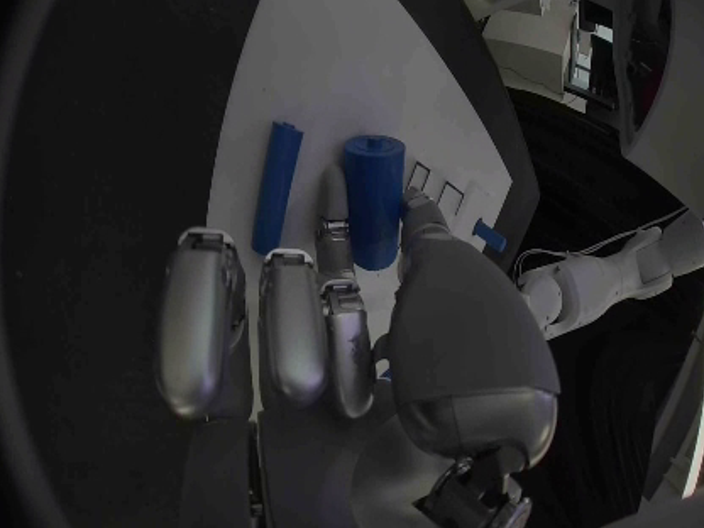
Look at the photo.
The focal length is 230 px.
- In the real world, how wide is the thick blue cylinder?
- About 2.9cm.
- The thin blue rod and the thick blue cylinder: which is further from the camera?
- The thick blue cylinder.
